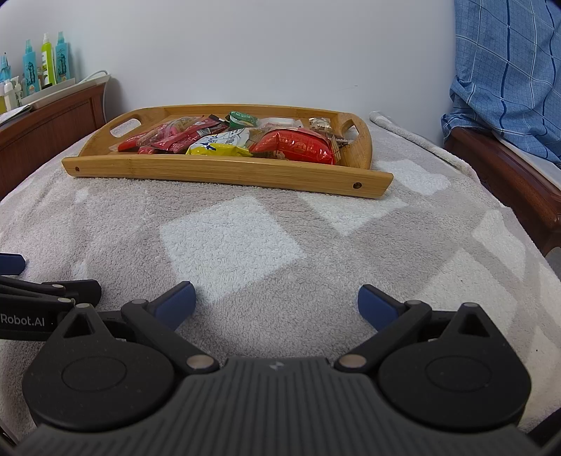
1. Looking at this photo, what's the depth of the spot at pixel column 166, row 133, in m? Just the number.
0.292
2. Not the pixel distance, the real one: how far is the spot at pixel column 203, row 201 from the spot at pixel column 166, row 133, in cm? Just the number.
13.7
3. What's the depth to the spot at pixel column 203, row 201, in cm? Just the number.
22.2
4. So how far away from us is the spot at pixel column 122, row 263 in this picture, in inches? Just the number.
6.5
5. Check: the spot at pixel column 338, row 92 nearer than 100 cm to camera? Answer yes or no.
yes
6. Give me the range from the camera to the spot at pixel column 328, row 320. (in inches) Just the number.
5.5
